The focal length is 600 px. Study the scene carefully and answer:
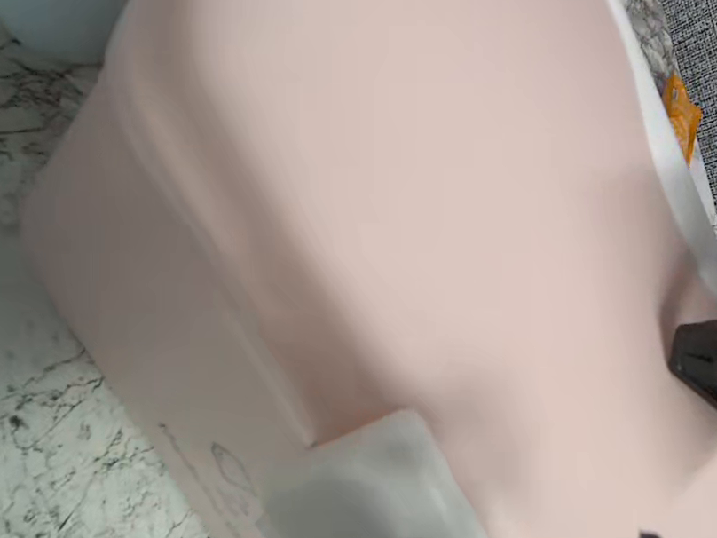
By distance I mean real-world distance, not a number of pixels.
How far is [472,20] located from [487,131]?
2.6 cm

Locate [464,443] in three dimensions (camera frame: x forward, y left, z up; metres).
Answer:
(0.117, -0.022, -0.032)

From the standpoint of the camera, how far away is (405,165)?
119 millimetres

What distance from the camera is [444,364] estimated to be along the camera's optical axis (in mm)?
117

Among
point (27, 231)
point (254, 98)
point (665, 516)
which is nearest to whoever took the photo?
point (254, 98)

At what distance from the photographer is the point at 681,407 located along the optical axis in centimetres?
15.9

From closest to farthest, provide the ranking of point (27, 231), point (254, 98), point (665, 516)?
point (254, 98) → point (665, 516) → point (27, 231)

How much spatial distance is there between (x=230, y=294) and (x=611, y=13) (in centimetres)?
14.0

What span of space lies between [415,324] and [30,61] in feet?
0.599

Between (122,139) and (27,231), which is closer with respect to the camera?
(122,139)

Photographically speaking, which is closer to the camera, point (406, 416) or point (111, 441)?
point (406, 416)

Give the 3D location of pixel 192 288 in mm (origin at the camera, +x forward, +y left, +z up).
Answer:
(132, 31, -3)

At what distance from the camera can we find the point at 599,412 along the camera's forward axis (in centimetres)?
13.8

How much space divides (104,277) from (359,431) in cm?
9.3

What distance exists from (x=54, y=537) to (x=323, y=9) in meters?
0.178

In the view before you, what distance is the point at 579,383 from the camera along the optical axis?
0.449 feet

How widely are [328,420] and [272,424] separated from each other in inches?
0.81

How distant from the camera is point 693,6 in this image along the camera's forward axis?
0.585 meters

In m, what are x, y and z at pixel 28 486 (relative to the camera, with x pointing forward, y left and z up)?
(0.216, 0.093, -0.060)

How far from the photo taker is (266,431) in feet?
0.458

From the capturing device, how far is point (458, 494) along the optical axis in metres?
0.112

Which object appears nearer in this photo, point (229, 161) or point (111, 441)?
point (229, 161)

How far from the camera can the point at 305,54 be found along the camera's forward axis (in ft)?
0.368
